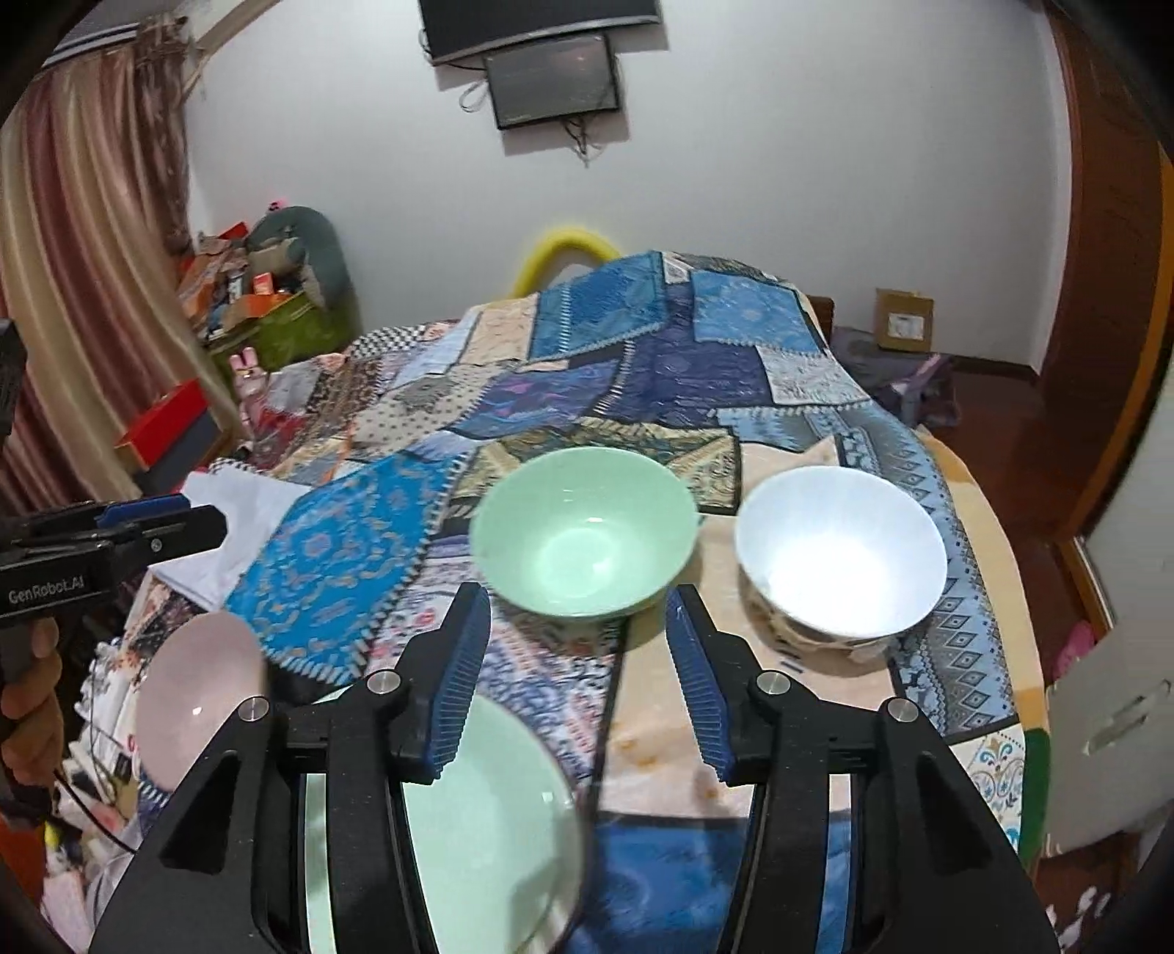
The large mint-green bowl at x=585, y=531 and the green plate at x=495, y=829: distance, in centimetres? 21.3
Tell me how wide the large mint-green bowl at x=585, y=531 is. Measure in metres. 0.140
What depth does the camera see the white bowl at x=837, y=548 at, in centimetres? 27.6
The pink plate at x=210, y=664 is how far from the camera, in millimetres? 230
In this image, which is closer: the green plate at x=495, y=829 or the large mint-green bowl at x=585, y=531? green plate
